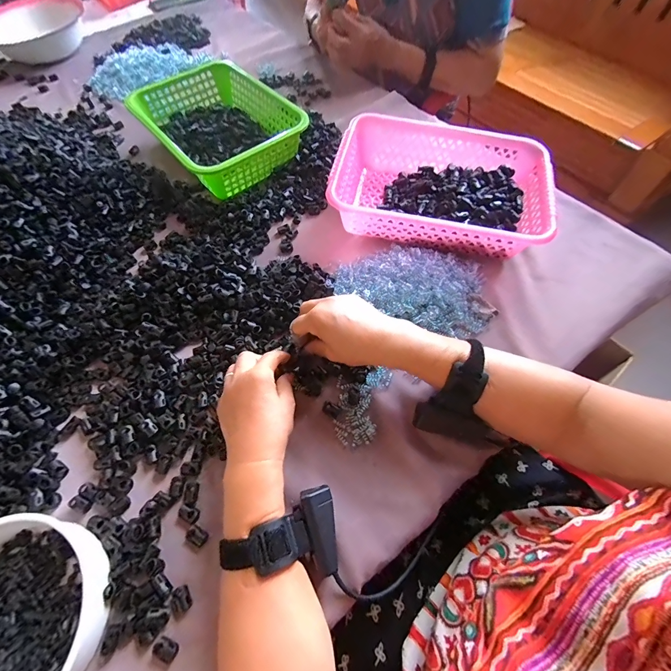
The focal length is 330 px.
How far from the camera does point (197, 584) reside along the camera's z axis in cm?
31.3

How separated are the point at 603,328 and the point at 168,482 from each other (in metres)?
0.573

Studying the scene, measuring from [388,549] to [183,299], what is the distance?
38.5cm

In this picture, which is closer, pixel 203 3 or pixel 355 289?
pixel 355 289

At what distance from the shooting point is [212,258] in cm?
47.9

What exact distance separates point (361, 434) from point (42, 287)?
48.5 cm

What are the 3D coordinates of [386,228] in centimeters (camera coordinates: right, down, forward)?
(7.4, -15.6, 48.6)

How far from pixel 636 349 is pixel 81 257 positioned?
160.5 centimetres

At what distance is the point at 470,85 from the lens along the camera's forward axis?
1.204 meters

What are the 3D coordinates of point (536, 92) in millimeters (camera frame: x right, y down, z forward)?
(707, -854, 1168)

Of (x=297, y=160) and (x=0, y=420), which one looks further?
(x=297, y=160)

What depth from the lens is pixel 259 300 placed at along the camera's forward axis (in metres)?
0.449

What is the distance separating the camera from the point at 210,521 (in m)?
0.338

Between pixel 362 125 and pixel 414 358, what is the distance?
16.46 inches

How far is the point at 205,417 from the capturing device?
1.265 feet

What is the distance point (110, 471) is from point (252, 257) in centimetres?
32.7

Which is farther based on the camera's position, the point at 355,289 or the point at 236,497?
the point at 355,289

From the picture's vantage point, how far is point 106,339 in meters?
0.430

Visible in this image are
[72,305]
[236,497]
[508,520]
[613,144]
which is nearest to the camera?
[236,497]

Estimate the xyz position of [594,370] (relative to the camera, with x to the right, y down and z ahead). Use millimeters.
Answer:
(629, 86, 805)

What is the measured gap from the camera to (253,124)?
65.0 cm

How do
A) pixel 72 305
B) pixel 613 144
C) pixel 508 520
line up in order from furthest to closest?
1. pixel 613 144
2. pixel 72 305
3. pixel 508 520

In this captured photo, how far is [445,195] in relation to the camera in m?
0.515
